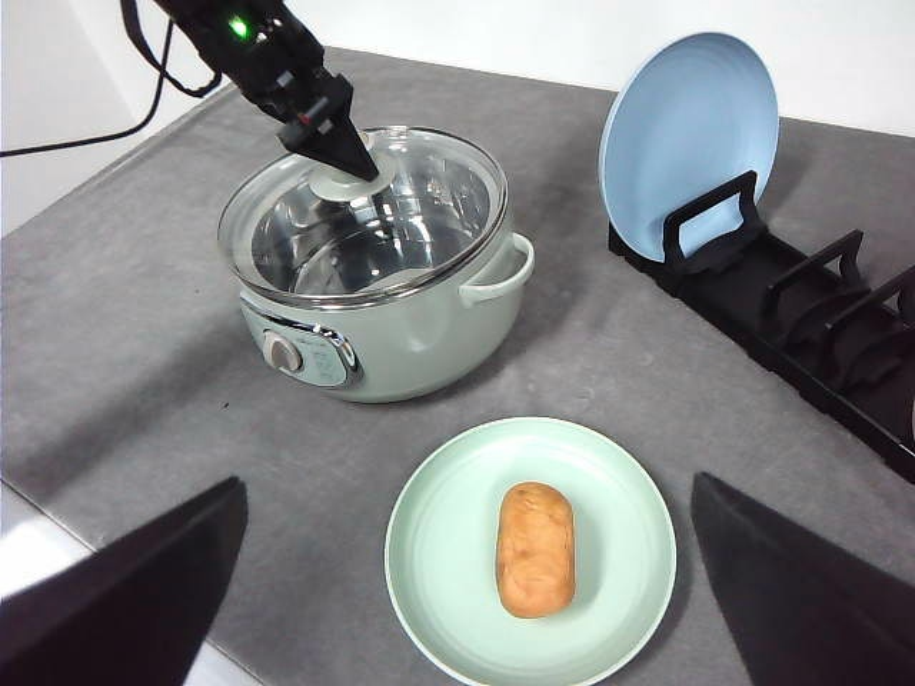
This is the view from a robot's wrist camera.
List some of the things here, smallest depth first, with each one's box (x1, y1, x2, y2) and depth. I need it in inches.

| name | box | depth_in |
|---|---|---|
| brown bread roll | [496, 482, 575, 619] | 16.2 |
| light green electric pot | [219, 127, 533, 402] | 18.4 |
| light green plate | [385, 417, 675, 686] | 18.5 |
| black dish rack | [609, 170, 915, 483] | 20.8 |
| light blue plate | [598, 33, 779, 262] | 23.4 |

